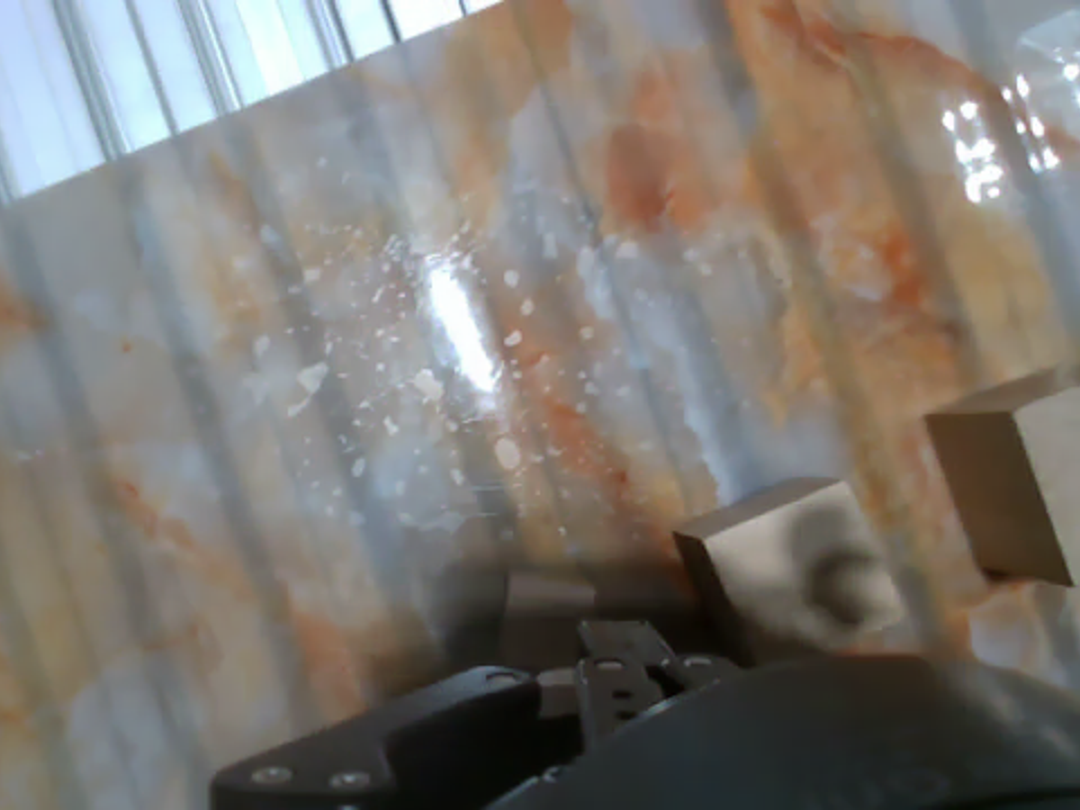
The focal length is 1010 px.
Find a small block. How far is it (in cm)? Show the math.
Location: (784, 561)
Edge pixels: (709, 608), (875, 540)
Size in pixels = sqrt((875 - 709)^2 + (608 - 540)^2) = 179 px
Actual size: about 5.8 cm
Distance from the camera = focal length * actual size / size in pixels = 1010 * 5.8 / 179 = 32.7 cm
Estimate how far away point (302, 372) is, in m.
0.377
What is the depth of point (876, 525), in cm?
37.6
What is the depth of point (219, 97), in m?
0.382
